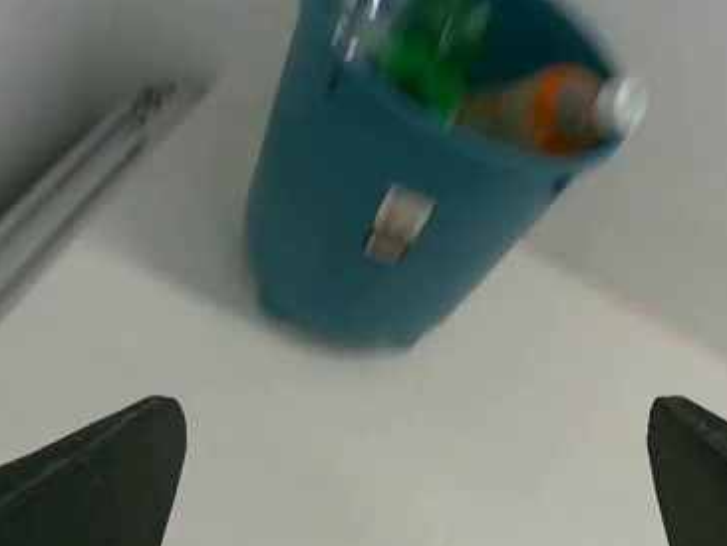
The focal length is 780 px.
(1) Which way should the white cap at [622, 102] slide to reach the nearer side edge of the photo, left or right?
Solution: right
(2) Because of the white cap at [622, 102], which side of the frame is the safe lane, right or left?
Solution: left
